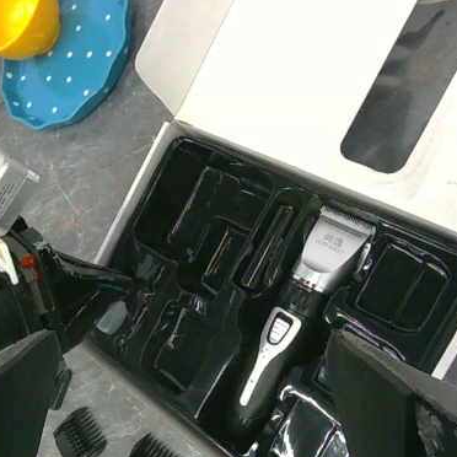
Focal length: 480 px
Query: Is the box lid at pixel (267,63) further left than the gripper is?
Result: no
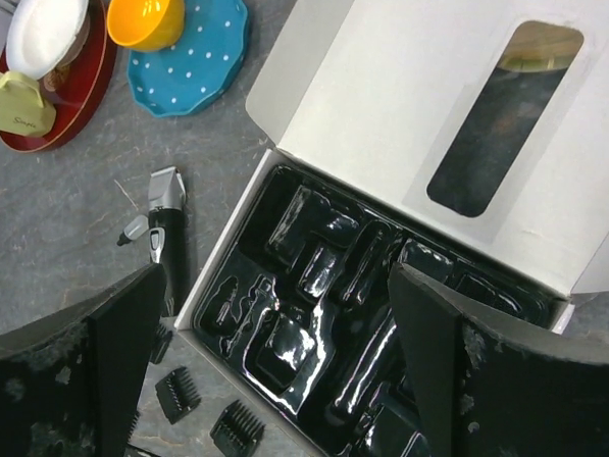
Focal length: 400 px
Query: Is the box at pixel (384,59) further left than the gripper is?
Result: no
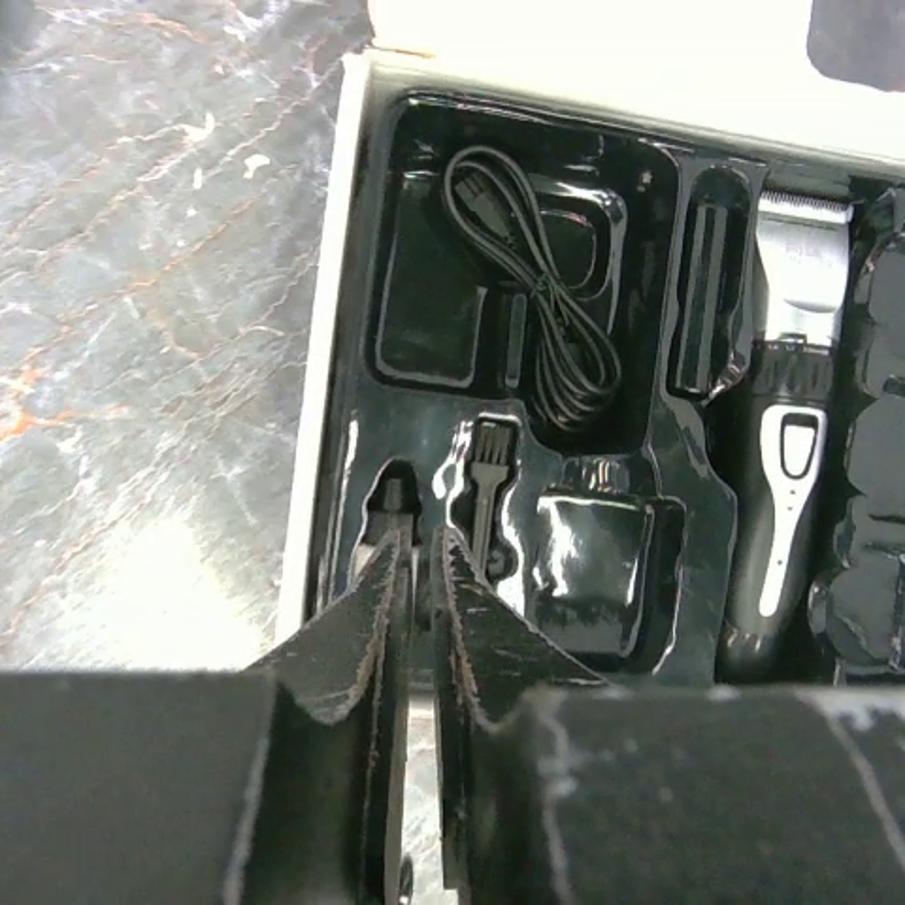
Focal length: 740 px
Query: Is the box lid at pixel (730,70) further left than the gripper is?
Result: no
